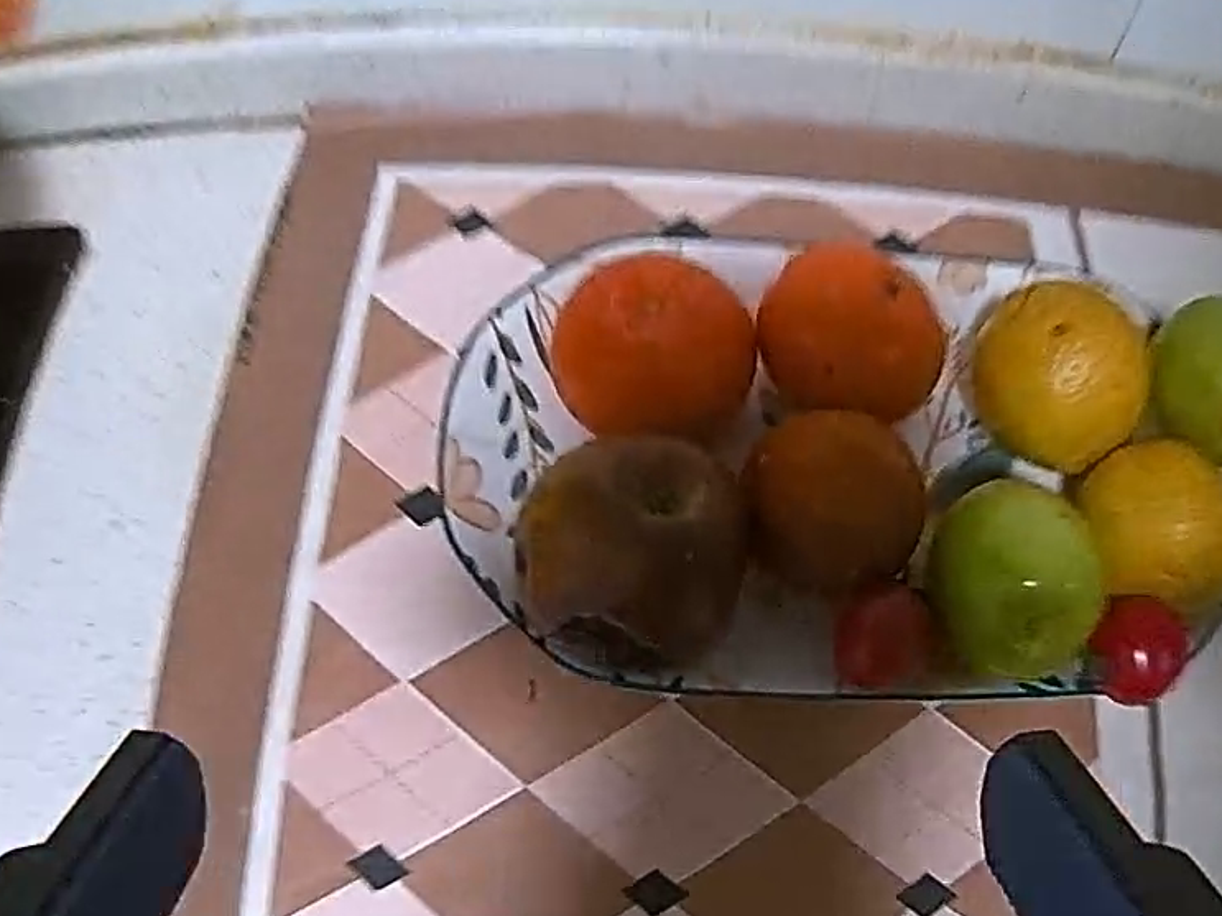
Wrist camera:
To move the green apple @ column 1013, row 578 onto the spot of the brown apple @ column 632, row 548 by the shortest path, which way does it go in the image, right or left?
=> Left.
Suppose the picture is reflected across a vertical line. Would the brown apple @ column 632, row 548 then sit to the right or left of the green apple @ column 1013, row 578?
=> Right.
